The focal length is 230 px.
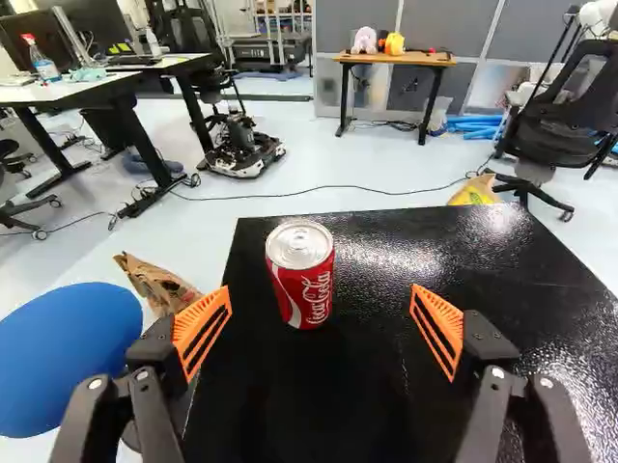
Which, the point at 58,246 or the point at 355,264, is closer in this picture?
the point at 355,264

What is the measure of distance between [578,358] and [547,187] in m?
2.311

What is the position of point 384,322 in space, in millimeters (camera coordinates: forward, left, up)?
(247, -71, -88)

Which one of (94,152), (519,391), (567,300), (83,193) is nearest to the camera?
(519,391)

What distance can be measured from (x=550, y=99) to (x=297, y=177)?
5.388 ft

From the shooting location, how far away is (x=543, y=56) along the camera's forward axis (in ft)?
6.883

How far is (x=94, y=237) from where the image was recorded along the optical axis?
1.511 m

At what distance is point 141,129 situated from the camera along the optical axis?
4.830 feet

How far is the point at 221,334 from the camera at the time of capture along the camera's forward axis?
242mm

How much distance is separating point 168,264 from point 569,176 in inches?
125.35

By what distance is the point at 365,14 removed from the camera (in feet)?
7.230

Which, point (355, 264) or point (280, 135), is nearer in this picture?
point (355, 264)

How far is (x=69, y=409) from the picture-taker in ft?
0.290

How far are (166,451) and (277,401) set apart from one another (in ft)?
0.461

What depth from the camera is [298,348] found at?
230mm

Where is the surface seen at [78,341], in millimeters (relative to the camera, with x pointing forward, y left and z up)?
(436, 467, -197)

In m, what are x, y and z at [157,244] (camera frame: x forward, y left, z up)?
(1.452, 1.014, -0.023)

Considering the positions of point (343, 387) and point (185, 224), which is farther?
point (185, 224)

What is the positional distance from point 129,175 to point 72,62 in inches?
38.75

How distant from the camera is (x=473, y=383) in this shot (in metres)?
0.109

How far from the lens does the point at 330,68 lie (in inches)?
101.85

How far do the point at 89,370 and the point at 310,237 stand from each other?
530mm

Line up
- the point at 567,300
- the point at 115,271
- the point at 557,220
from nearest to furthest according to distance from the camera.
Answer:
the point at 567,300
the point at 115,271
the point at 557,220
